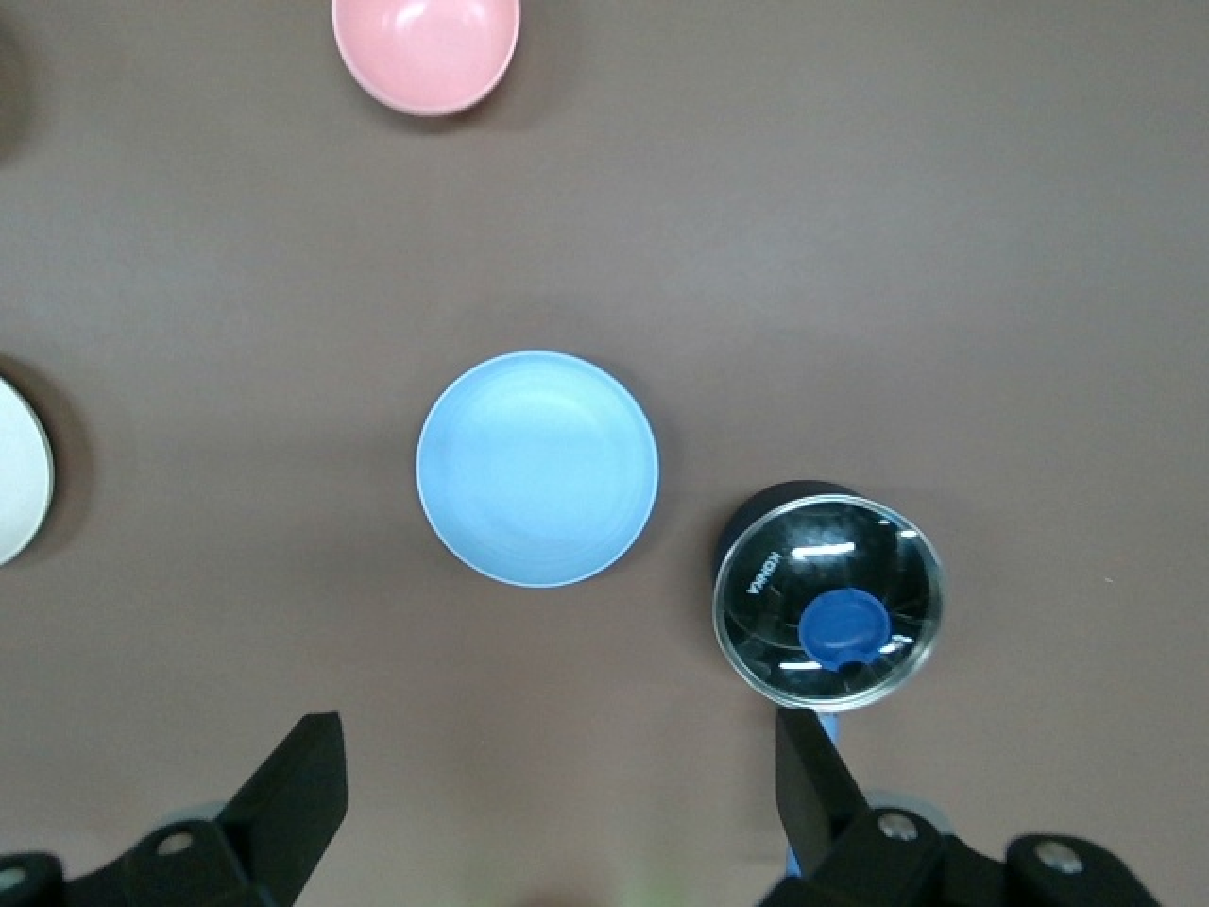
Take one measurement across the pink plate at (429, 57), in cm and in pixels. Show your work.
Real span ≈ 12.5 cm
Opposite edges: (344, 57), (510, 57)
Apparent span = 510 - 344 = 166 px
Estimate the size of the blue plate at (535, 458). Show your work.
Real span ≈ 19.9 cm
Opposite edges: (416, 469), (658, 469)
Apparent span = 658 - 416 = 242 px
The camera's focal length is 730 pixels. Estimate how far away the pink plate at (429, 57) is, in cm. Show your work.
Distance = focal length × real span / apparent span = 730 × 12.5 / 166 = 55.0 cm
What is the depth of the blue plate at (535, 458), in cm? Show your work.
Distance = focal length × real span / apparent span = 730 × 19.9 / 242 = 60.0 cm
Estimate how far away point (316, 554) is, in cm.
64.8
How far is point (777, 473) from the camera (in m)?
0.618
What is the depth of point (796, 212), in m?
0.581
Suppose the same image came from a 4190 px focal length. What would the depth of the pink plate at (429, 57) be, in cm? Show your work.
Distance = focal length × real span / apparent span = 4190 × 12.5 / 166 = 315.5 cm
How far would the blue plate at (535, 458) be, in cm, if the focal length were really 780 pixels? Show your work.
Distance = focal length × real span / apparent span = 780 × 19.9 / 242 = 64.1 cm
